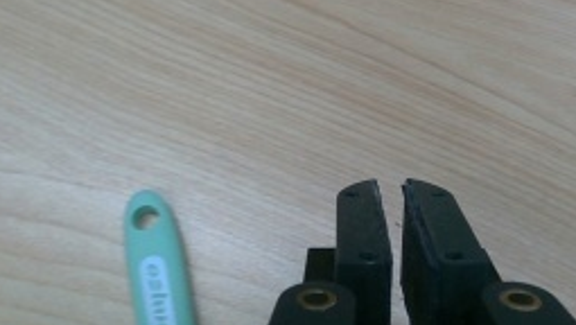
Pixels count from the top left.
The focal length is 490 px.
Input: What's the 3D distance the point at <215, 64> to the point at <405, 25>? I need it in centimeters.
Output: ~6.8 centimeters
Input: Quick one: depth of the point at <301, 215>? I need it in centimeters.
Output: ~14.7 centimeters
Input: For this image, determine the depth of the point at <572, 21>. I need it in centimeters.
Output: ~17.1 centimeters
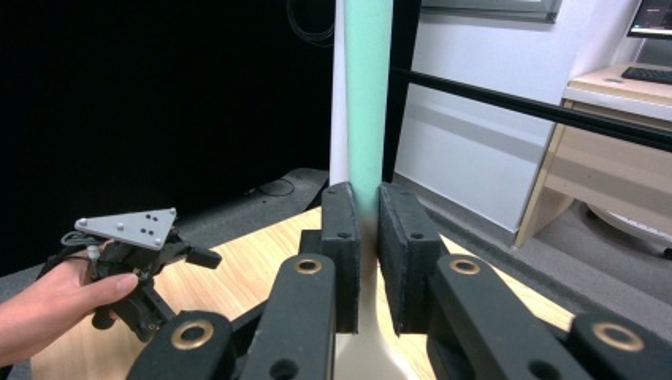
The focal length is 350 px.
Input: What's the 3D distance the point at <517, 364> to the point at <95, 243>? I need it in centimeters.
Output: ~40.4 centimeters
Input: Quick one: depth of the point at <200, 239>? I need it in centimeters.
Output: ~149.9 centimeters
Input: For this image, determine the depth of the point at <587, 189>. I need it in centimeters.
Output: ~122.8 centimeters
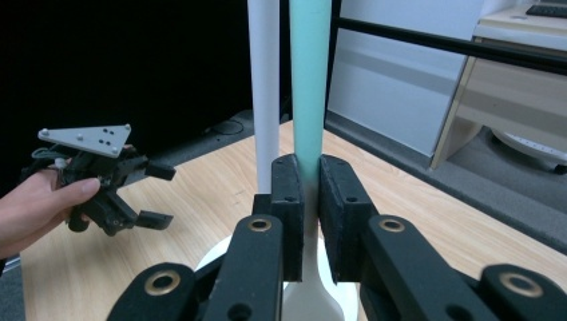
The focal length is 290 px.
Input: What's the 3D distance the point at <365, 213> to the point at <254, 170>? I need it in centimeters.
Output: ~50.0 centimeters
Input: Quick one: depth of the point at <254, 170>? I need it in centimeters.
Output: ~56.9 centimeters
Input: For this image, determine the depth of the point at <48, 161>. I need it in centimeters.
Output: ~33.9 centimeters
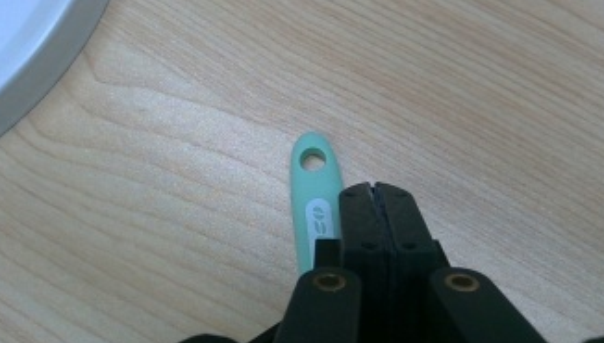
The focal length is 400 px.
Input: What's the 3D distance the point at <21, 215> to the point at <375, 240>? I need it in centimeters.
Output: ~11.1 centimeters
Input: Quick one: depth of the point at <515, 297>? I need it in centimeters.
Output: ~10.2 centimeters
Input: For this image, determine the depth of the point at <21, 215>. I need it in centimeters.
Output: ~12.7 centimeters
